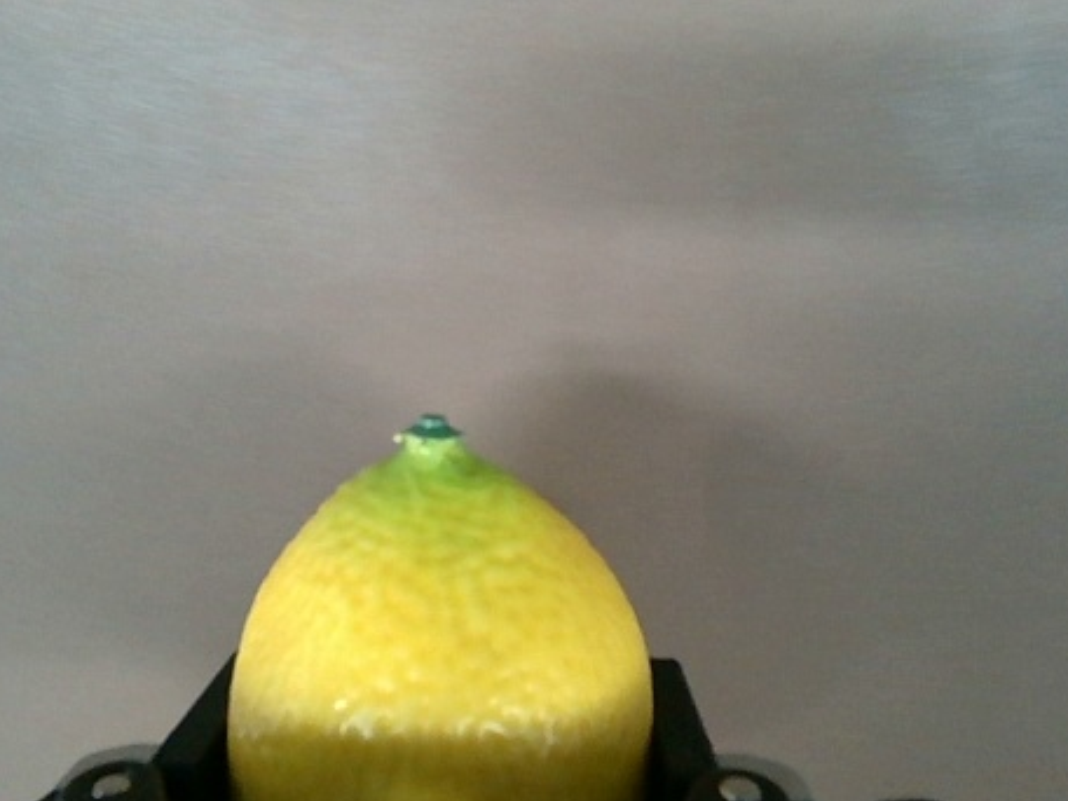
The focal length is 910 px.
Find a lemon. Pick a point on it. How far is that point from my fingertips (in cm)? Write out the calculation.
Where the fingertips would meet: at (453, 723), depth ≈ 16.4 cm
Lemon: at (439, 708), depth ≈ 10.8 cm
Ahead = object depth − fingertip depth = 10.8 − 16.4 = -5.6 cm
Right of the fingertips ≈ 0.2 cm
Down from the fingertips ≈ -2.3 cm
Straight-line distance = √(ahead² + right² + down²) = √((-5.6)² + 0.2² + (-2.3)²) = 6.1 cm
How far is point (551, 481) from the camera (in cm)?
19.8
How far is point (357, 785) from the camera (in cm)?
10.8
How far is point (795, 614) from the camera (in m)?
0.203
